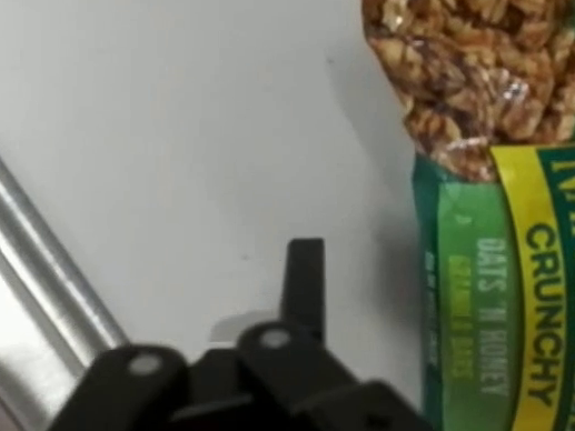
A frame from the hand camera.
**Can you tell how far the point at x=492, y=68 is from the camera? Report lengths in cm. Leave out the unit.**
14.7

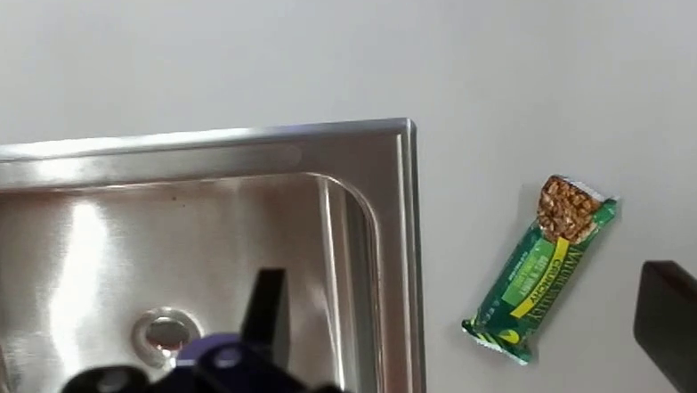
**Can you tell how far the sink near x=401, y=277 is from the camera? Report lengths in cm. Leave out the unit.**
47.9

